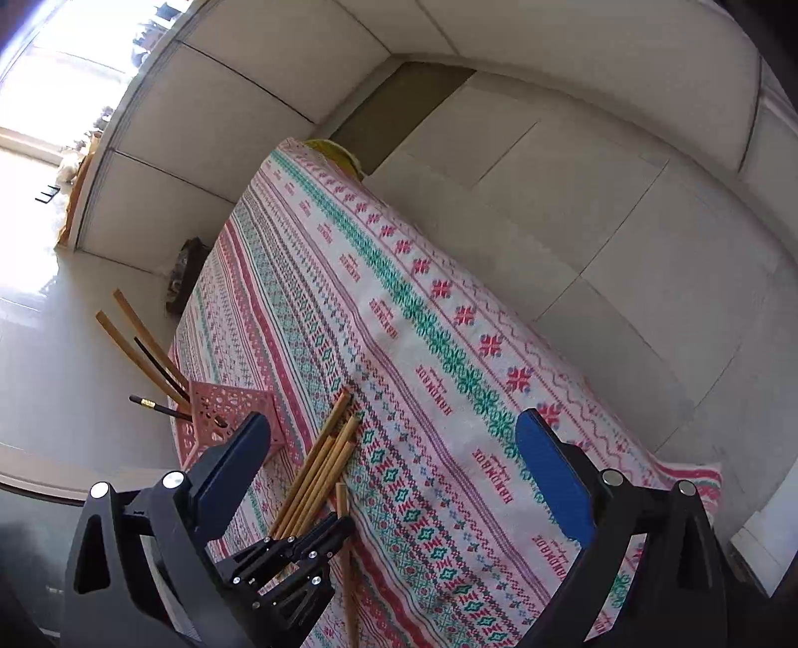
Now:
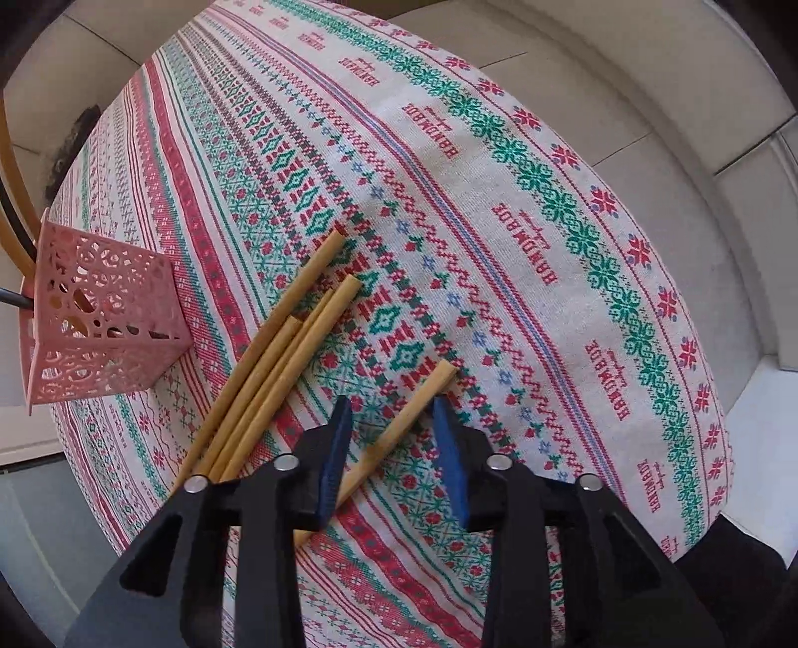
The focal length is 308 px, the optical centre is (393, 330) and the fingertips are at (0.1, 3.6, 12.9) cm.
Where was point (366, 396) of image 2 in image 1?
[362, 476]
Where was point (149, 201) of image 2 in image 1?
[253, 352]
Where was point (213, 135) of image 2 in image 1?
[283, 312]
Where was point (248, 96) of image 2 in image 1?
[297, 283]
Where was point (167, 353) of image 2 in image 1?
[271, 448]
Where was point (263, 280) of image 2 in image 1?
[316, 413]
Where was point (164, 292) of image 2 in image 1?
[268, 414]
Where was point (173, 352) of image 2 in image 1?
[275, 448]
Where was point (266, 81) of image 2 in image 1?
[305, 272]
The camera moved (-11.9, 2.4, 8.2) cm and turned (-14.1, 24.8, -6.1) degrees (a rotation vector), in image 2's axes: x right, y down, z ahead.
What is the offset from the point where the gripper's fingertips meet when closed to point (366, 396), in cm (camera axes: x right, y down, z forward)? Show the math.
Match in image 1: (362, 476)
Lens distortion: small
Without the rotation = (362, 476) rotated by (14.1, -24.8, 6.1) degrees = (207, 394)
Disparity in x = 207 - 366 = -159 px
Pixels from centre = 207 - 393 = -186 px
Depth = (focal length × move right - pixels from centre × move ahead) / disparity = (308 × (-11.9) - (-186) × 8.2) / (-159) = (-3665.2 - (-1525.2)) / (-159) = -2140 / (-159) = 13.5 cm
Right of the camera = (x - centre x) × depth / focal length = (366 - 393) × 13.5 / 308 = -1.2 cm
Down from the camera = (y - centre y) × depth / focal length = (396 - 330) × 13.5 / 308 = 2.9 cm
From the fingertips = (right, down, depth) - fingertips = (-1.2, 2.9, 13.5) - (0.1, 3.6, 12.9) = (-1.3, -0.7, 0.6) cm
Between the fingers? maybe
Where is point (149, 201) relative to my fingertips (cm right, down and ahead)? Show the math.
Match in image 1: (253, 352)
Lens distortion: too large to triangulate
Estimated depth ≈ 16.4 cm
Right of the camera ≈ -18.7 cm
Down from the camera ≈ -9.9 cm
From the fingertips = (right, down, depth) - fingertips = (-18.7, -9.9, 16.4) - (0.1, 3.6, 12.9) = (-18.8, -13.5, 3.5) cm
Between the fingers? no
